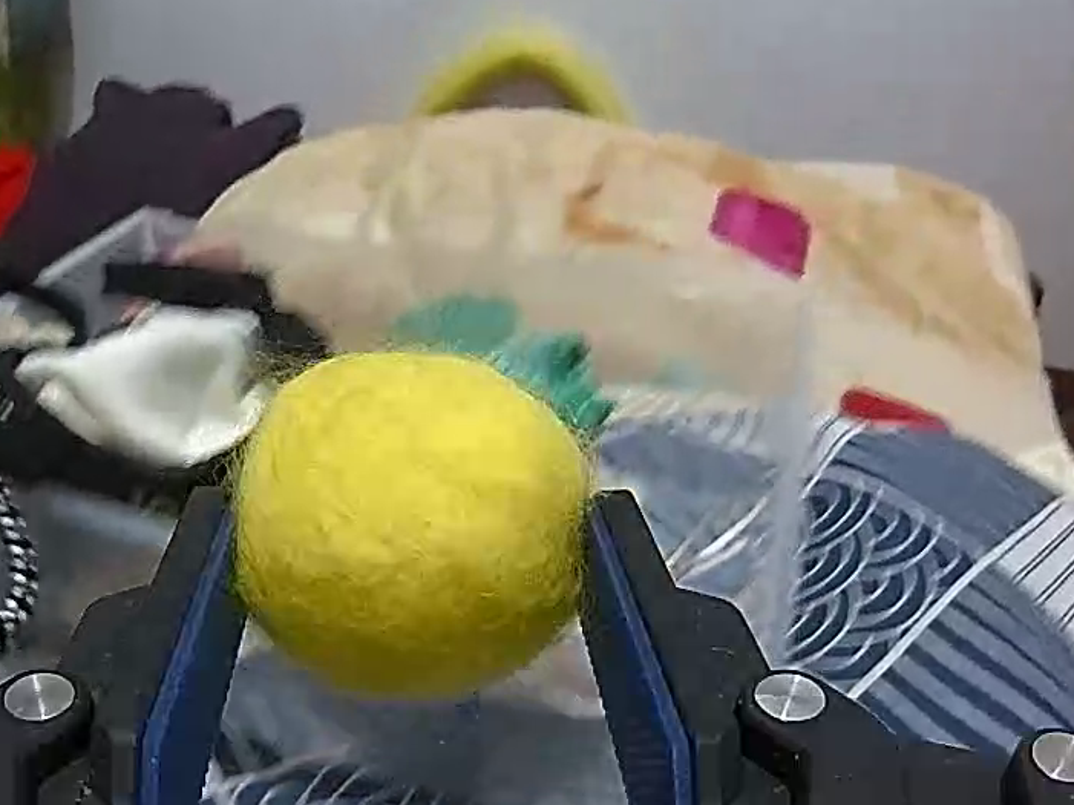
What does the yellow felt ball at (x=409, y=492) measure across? 4.1 cm
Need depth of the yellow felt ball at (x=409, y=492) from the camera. 10.2 cm
